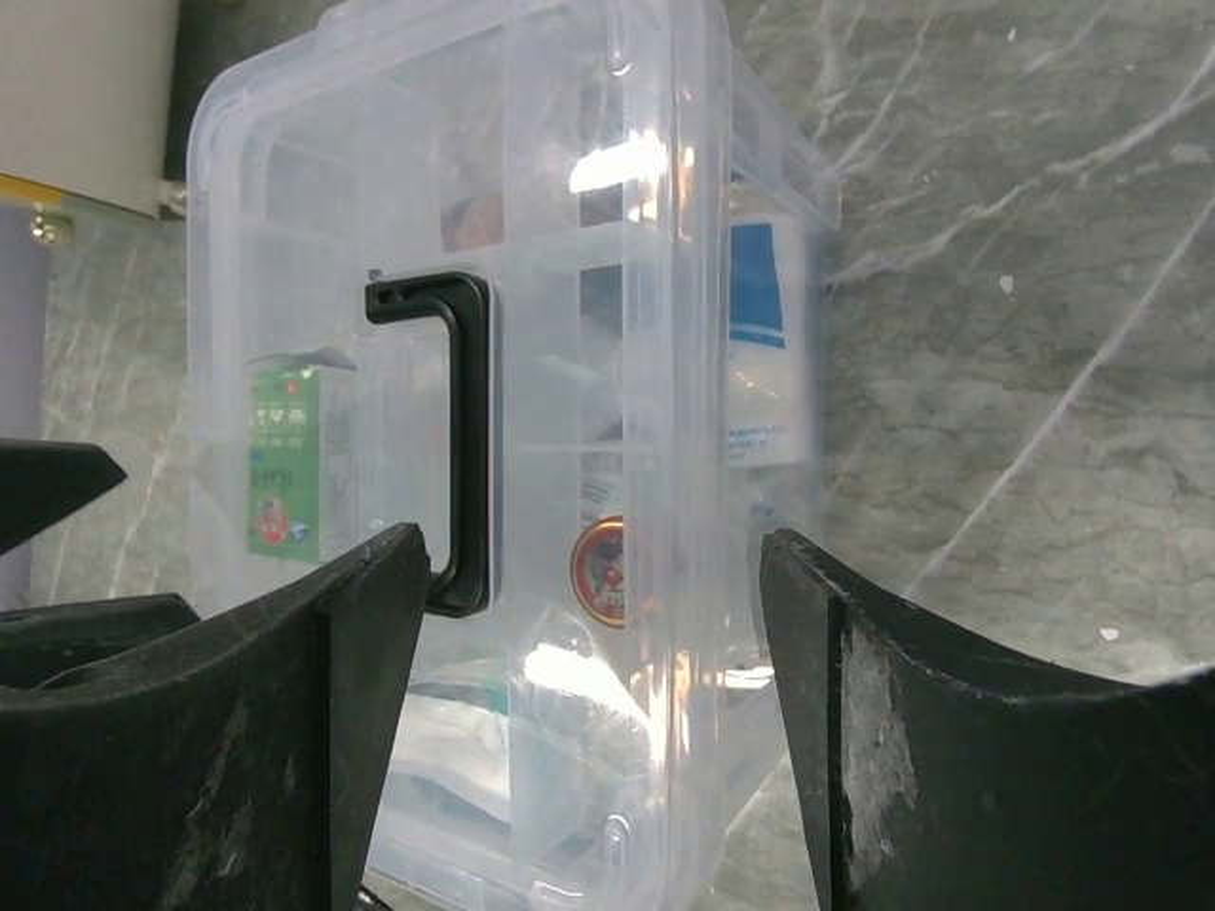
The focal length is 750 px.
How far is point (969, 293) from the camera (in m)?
0.233
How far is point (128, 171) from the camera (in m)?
0.386
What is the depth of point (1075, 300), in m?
0.218
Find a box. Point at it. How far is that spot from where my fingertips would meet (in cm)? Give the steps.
Where the fingertips would meet: pixel (606, 534), depth: about 14.9 cm
Box: pixel (576, 156), depth: about 15.5 cm
Ahead = object depth - fingertip depth = 15.5 - 14.9 = 0.6 cm
Right of the fingertips: about -0.6 cm
Down from the fingertips: about -7.8 cm
Distance = sqrt(ahead^2 + right^2 + down^2) = sqrt(0.6^2 + (-0.6)^2 + (-7.8)^2) = 7.8 cm
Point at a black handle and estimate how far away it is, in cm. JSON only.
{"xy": [452, 295], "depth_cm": 16.9}
